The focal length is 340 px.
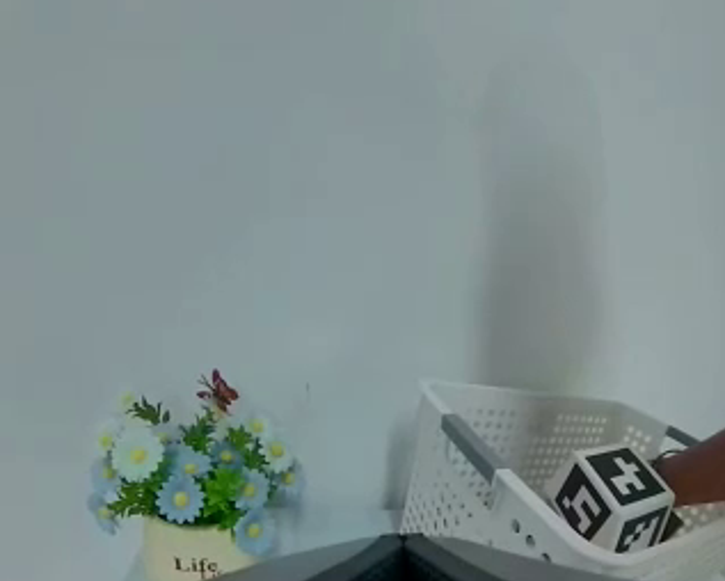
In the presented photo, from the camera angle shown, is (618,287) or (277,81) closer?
(277,81)

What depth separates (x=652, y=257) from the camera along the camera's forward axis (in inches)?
18.79

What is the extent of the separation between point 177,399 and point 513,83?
0.57 m

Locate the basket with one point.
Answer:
(469,465)

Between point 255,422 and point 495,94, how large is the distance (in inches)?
18.54

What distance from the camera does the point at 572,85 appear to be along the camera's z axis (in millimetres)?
428

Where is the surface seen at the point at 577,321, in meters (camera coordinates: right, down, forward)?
(0.322, 0.036, 0.460)

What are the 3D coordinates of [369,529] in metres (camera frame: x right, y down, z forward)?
(0.003, 0.304, 0.372)

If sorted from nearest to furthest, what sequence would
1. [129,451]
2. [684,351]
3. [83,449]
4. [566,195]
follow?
[129,451], [83,449], [566,195], [684,351]

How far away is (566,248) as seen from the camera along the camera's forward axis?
0.45 meters

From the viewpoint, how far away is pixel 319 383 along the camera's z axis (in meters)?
0.40

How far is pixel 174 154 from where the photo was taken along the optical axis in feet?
1.20

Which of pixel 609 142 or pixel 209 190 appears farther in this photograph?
pixel 609 142

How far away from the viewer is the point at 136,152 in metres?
0.36

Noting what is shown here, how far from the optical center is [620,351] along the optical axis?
0.48 meters

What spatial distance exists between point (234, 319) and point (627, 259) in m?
0.58

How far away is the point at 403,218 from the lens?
407mm

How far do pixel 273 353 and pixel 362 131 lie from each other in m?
0.27
